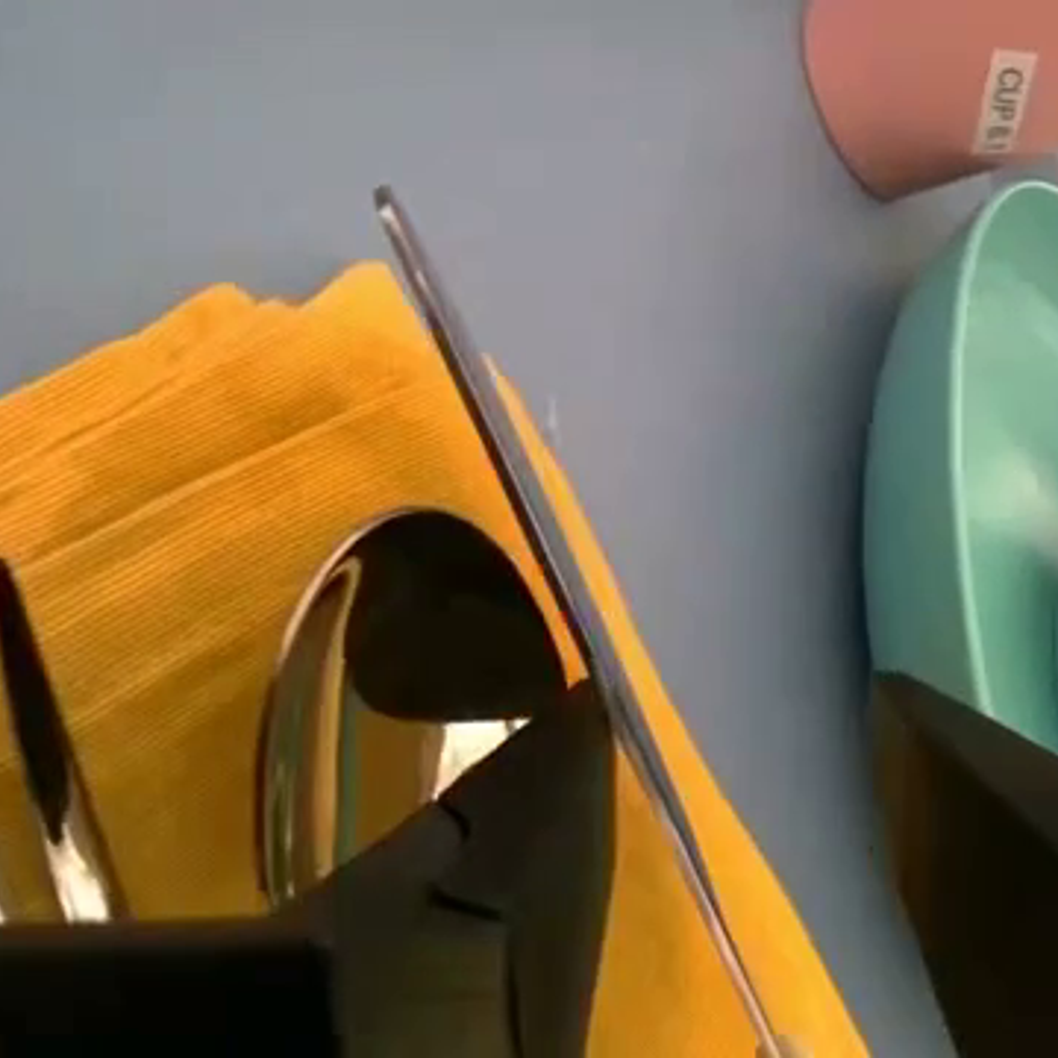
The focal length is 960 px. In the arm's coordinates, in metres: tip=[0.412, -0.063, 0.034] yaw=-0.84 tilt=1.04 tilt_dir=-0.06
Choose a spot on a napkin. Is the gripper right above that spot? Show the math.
Napkin: pixel (83, 562)
Where the gripper would land: (518, 726)
Offset right in the image: about -0.056 m
Offset up in the image: about 0.013 m
Image right, in the arm's axes = (cos(yaw), sin(yaw)) = (cos(-0.84), sin(-0.84)) = (0.667, -0.745)
Image up, in the arm's axes = (-sin(yaw), cos(yaw)) = (0.745, 0.667)
Move = offset right * image right + offset up * image up = -0.056 * (0.667, -0.745) + 0.013 * (0.745, 0.667) = (-0.028, 0.050) m
Target = tip + move = (0.412, -0.063) + (-0.028, 0.050) = (0.384, -0.013) m
Length of the move = sqrt((-0.028)^2 + 0.050^2) = 0.057 m
Lined up (within 0.02 m)? 0.057 >= 0.02, so no
